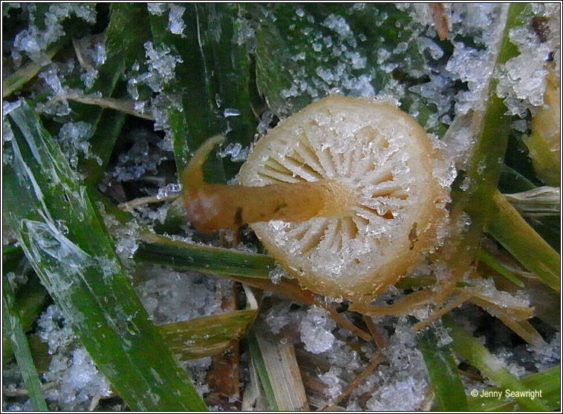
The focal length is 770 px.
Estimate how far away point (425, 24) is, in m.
0.094
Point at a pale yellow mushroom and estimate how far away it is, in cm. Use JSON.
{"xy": [332, 195], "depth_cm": 8.3}
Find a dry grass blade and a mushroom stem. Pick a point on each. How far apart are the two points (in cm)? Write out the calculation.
Dry grass blade: pixel (107, 104), depth ≈ 9.3 cm
Mushroom stem: pixel (256, 198), depth ≈ 7.4 cm
Offset across the image ≈ 2.2 cm
Depth offset = 9.3 - 7.4 = 1.9 cm
Total distance = √(offset across the image² + depth offset²) = √(2.2² + 1.9²) = 2.9 cm
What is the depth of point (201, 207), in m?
0.071
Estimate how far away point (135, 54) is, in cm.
9.3
